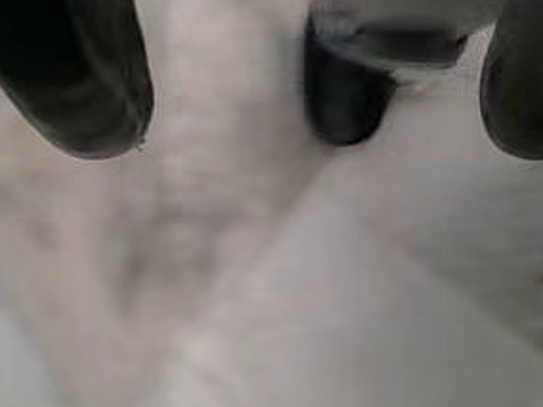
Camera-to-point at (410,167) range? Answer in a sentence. The camera sees the point at (410,167) at a depth of 58.8 cm.
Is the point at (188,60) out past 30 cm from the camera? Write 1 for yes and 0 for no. 1
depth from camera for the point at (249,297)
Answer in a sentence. The z-distance from the camera to the point at (249,297) is 59.2 cm.
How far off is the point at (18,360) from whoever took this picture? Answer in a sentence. The point at (18,360) appears at a camera distance of 59.5 cm.
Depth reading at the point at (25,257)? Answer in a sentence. The depth of the point at (25,257) is 59.6 cm.
